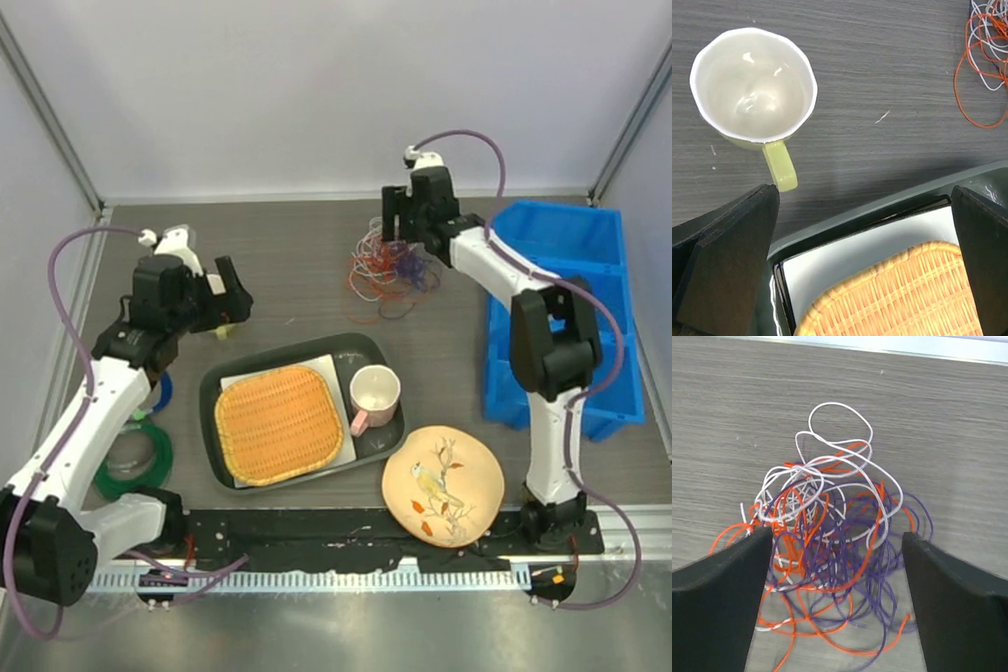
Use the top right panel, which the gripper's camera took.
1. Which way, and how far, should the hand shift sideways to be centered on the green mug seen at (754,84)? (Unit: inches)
4.4 inches to the left
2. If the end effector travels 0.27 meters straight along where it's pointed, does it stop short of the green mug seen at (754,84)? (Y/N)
N
